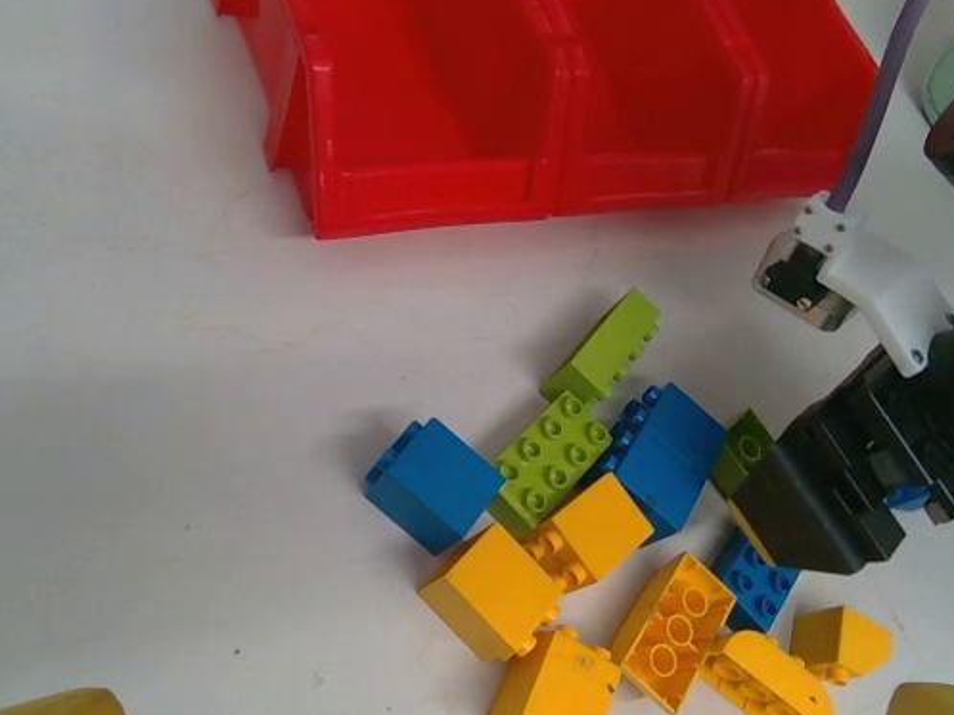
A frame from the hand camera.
To pass between the lime green brick near [748, 445] and the yellow brick near [493, 595] without going around either, which side of the yellow brick near [493, 595] should the fingers skim past, right or left? Answer: right
If you pan a magnifier downward starting at the photo's top edge, which of the lime green brick near [748, 445] or the yellow brick near [493, 595] does it pass over first? Answer: the lime green brick
Cropping away the upper part of the picture bit by bit, which of the lime green brick near [748, 445] or the yellow brick near [493, 595] is the last to remain? Answer: the yellow brick
If the image were cropped to keep only x < width / 2, would the lime green brick near [748, 445] be cut out? Answer: yes
